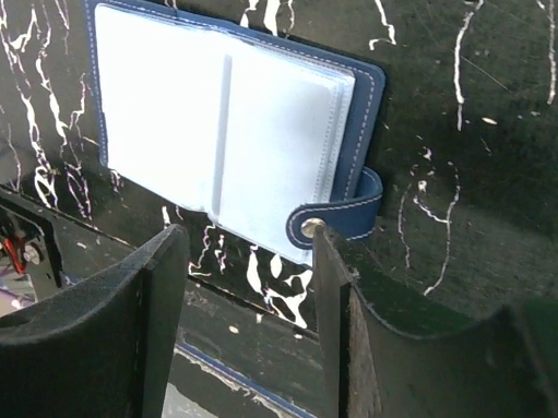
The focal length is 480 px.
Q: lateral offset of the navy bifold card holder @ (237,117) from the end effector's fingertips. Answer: 0.006m left
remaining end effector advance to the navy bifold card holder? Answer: Around 0.074m
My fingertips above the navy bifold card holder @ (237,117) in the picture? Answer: No
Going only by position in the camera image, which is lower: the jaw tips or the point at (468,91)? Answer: The jaw tips
